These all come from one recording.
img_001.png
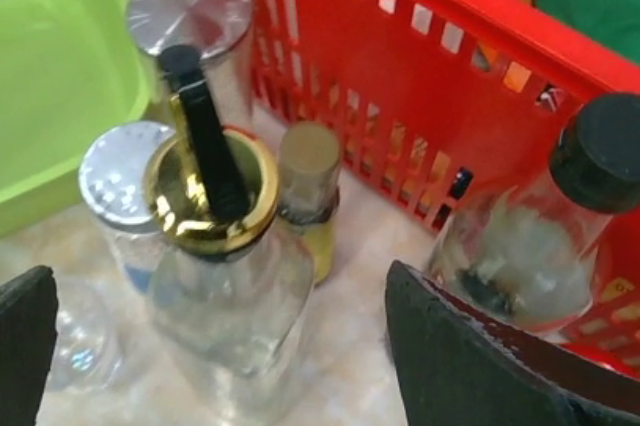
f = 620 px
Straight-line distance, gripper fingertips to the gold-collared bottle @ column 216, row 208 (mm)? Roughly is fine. 18 mm
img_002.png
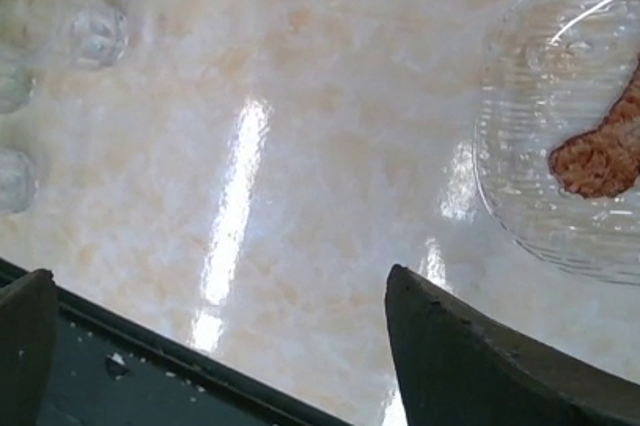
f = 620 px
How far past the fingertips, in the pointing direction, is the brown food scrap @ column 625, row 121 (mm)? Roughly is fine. 114 mm
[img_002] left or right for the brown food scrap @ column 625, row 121 right
